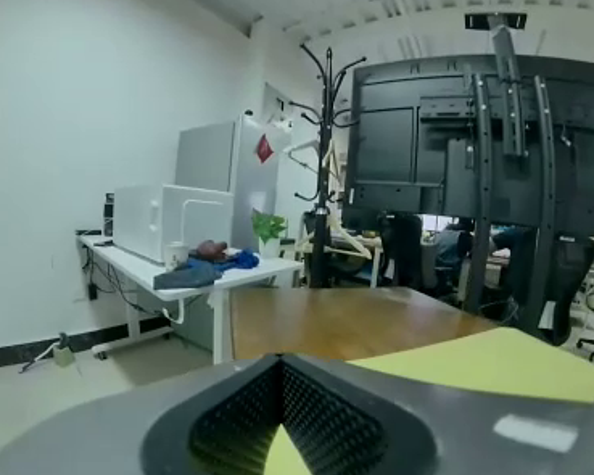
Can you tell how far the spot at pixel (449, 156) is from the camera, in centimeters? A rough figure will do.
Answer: 83 cm.
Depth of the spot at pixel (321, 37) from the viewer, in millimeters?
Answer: 2168 mm.
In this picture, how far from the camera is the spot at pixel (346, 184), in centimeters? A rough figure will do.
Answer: 108 cm.
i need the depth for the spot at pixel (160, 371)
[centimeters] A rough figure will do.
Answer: 117 cm.
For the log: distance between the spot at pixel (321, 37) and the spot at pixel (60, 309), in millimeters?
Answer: 3261 mm.
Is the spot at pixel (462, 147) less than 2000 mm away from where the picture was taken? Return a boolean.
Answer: True
